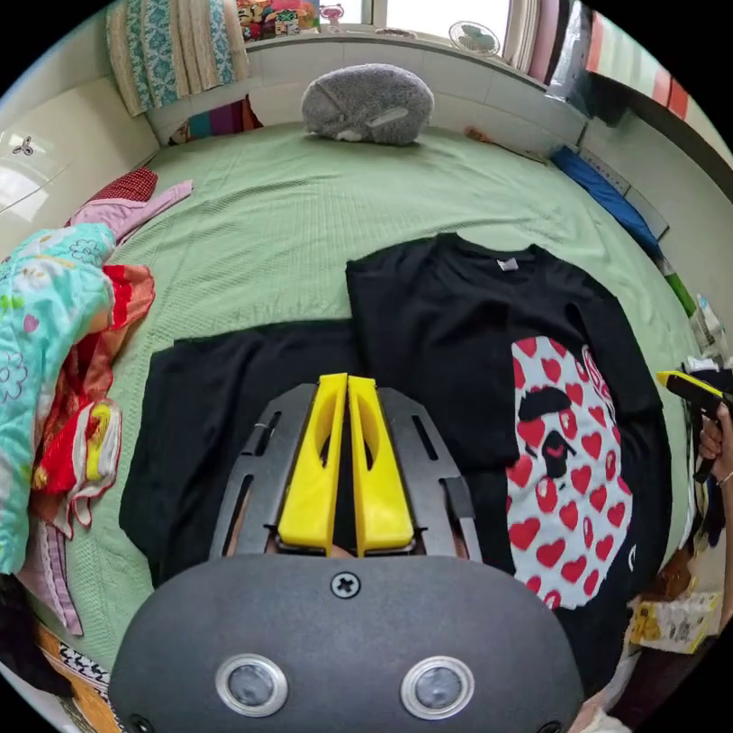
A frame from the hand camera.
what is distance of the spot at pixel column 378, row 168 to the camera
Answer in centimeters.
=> 57.9
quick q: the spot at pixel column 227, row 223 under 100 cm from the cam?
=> Yes
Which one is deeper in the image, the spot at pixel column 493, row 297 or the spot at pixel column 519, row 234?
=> spot at pixel column 519, row 234
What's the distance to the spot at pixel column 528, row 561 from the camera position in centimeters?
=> 20.4
